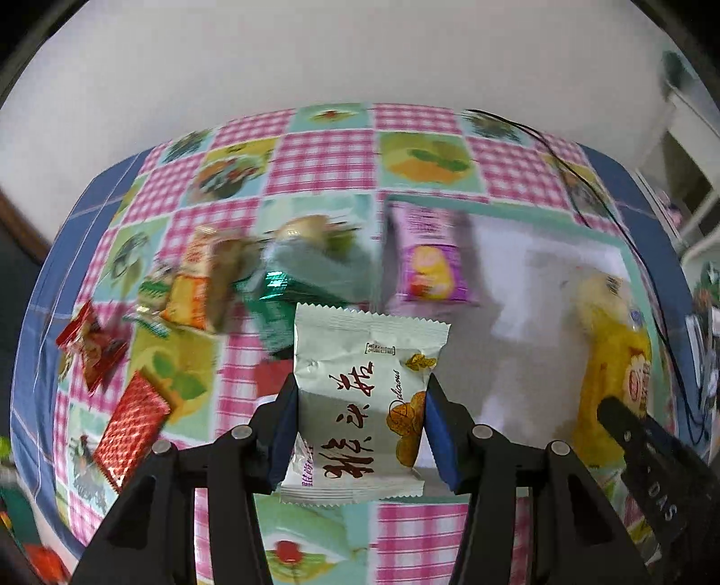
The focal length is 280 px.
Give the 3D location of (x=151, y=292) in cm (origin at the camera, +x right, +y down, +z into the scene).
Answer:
(-18.8, -1.5, 20.0)

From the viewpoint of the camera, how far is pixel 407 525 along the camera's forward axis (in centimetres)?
14.2

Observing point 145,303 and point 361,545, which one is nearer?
point 361,545

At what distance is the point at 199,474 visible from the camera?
6.1 cm

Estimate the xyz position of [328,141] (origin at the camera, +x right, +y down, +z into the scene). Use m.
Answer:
(-0.038, -0.207, 0.295)

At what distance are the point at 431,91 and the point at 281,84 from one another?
0.229 meters

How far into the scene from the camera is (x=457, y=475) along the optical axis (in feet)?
0.206

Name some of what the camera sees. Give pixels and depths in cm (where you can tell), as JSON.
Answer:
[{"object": "green packet", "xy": [292, 288], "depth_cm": 15.7}, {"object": "white snack packet", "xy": [364, 378], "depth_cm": 10.4}, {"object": "purple packet", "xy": [434, 265], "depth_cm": 17.8}, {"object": "orange packet", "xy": [198, 283], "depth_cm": 18.6}, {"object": "red square packet", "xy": [130, 427]}]

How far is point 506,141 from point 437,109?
0.115 metres

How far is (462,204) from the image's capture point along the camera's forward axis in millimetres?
218

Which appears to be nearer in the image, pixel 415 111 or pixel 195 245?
pixel 195 245

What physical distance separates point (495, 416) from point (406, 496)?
0.105 m

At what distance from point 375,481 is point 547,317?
19.6cm

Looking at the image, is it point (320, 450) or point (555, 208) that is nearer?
point (320, 450)

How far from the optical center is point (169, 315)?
18.2 cm

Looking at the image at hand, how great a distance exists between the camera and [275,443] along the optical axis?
0.073 meters

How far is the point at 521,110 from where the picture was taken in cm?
31.2

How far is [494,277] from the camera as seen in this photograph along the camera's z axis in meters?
0.214
